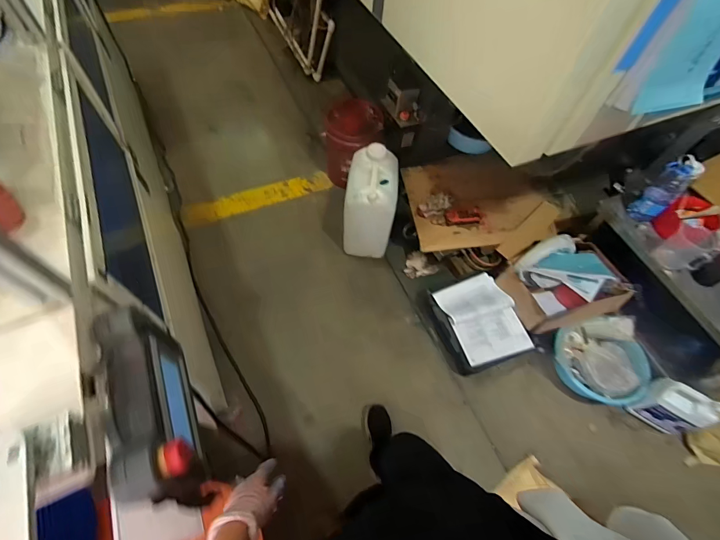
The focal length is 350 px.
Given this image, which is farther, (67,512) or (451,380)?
(451,380)

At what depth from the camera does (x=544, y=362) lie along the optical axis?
152.8 centimetres

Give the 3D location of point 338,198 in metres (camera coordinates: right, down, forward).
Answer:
(-0.116, -0.380, 1.897)

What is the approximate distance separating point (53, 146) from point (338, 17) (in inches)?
79.04

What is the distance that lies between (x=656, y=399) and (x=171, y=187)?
2.406m

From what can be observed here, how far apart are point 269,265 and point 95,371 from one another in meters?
1.420

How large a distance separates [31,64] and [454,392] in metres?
1.642

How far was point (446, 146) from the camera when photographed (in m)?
1.855

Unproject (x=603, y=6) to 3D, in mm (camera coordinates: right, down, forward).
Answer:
(465, -503, 678)

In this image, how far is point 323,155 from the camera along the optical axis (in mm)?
2143

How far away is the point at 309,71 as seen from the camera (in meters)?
2.449

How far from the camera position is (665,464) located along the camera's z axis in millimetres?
1353

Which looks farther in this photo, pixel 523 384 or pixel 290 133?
pixel 290 133

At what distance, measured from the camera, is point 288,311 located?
73.43 inches

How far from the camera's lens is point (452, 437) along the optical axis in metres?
1.458

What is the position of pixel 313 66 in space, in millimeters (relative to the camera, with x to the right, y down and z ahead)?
(-322, -1400, 2442)

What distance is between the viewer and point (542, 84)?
89.2 cm

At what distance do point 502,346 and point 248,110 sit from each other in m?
1.868

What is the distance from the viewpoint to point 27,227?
0.583 metres

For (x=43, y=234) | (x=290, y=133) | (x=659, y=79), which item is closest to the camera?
(x=43, y=234)

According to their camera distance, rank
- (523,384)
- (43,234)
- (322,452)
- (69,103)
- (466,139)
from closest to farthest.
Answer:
(43,234) < (69,103) < (322,452) < (523,384) < (466,139)

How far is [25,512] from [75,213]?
466mm

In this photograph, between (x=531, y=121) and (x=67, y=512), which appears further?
(x=531, y=121)
